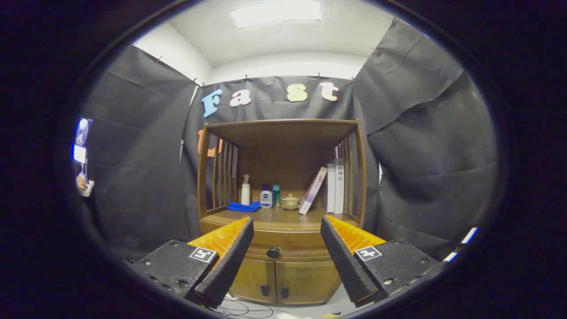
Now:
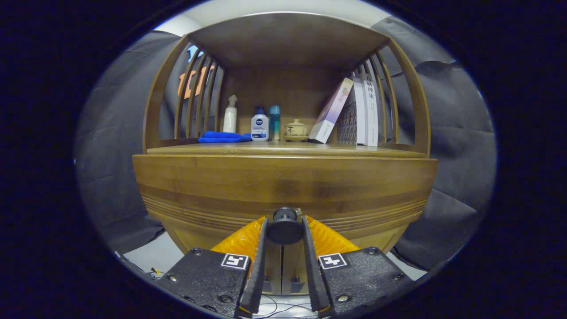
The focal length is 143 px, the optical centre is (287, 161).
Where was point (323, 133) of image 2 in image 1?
[304, 209]
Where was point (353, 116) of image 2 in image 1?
[326, 194]
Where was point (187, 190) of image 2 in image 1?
hidden
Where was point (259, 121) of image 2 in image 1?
[266, 195]
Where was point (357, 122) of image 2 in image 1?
[328, 198]
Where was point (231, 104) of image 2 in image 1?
[245, 181]
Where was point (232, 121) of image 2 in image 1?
[247, 194]
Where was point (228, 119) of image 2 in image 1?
[244, 193]
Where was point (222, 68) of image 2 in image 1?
[236, 147]
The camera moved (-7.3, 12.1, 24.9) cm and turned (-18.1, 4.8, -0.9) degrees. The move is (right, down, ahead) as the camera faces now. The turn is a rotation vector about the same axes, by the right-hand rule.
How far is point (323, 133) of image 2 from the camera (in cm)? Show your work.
Match in image 1: (304, 209)
Lens distortion: too large to triangulate
Estimated depth: about 34.3 cm
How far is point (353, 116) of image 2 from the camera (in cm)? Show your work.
Match in image 1: (326, 194)
Lens distortion: too large to triangulate
Estimated depth: about 35.7 cm
